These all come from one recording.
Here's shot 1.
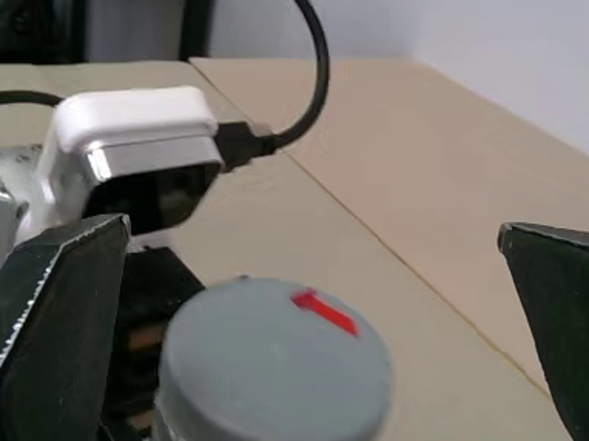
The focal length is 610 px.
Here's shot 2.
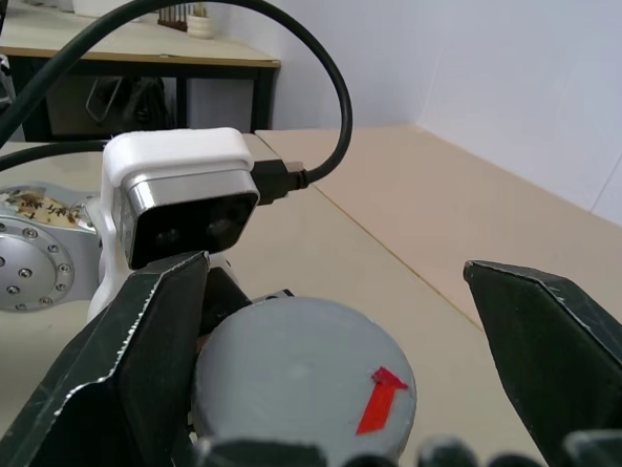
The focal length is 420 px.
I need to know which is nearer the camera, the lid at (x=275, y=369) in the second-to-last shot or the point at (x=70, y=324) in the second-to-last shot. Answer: the point at (x=70, y=324) in the second-to-last shot
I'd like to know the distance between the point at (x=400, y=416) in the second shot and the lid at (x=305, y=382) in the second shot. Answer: 1.9 centimeters
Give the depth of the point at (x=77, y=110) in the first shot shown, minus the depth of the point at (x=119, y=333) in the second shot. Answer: 10.0 centimeters
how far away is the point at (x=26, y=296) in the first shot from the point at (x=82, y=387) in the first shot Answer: 1.8 centimeters
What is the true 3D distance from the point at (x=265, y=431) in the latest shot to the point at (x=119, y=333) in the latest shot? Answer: 3.1 centimeters
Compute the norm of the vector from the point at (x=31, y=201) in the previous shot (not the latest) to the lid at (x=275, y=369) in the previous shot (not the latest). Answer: 13.9 centimeters
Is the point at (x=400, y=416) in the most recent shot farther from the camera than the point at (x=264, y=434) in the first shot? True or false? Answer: false
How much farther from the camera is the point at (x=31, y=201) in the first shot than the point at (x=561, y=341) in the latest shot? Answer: 15.9 centimeters
